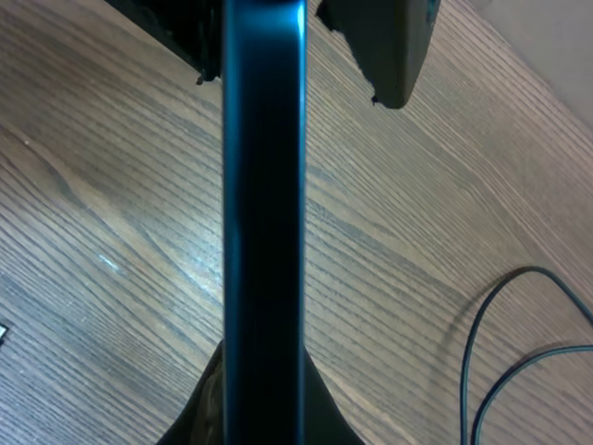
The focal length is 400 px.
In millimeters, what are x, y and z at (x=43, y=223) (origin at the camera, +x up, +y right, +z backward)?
(0, -157, -238)

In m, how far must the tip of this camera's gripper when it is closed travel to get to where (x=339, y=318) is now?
0.21

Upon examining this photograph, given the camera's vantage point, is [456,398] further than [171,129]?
Yes

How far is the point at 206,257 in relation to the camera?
27.3 cm

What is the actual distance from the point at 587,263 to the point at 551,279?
2.14 inches

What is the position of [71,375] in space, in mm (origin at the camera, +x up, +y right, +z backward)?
(-92, -135, -232)

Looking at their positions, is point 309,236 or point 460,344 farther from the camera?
point 460,344

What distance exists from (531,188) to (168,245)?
345 millimetres

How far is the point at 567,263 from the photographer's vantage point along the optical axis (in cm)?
40.3

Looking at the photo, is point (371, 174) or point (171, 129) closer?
point (171, 129)

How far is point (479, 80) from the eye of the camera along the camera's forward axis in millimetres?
397

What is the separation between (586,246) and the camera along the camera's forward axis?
1.367ft

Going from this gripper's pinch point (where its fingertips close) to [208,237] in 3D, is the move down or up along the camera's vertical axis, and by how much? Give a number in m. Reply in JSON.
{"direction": "up", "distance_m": 0.024}

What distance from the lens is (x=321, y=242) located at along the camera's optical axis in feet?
1.01

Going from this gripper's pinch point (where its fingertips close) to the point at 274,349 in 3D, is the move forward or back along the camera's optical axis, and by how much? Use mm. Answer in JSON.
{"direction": "back", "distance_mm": 39}

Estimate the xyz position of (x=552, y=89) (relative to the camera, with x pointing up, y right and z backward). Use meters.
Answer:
(0.140, 0.269, -0.435)

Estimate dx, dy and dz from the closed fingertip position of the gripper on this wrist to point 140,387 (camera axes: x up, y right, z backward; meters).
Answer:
(-0.069, -0.092, -0.150)

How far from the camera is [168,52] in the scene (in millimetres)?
284

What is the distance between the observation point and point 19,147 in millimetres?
239

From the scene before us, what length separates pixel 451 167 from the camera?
1.203 ft

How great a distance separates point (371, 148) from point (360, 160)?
0.051 ft

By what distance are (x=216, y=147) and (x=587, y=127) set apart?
0.41 m

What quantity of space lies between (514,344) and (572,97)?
266mm

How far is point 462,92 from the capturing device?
0.39 m

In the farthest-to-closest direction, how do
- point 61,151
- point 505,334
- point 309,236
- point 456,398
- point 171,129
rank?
point 505,334 > point 456,398 > point 309,236 > point 171,129 > point 61,151

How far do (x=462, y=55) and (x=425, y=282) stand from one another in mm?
225

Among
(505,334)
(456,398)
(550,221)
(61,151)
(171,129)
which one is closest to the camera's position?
(61,151)
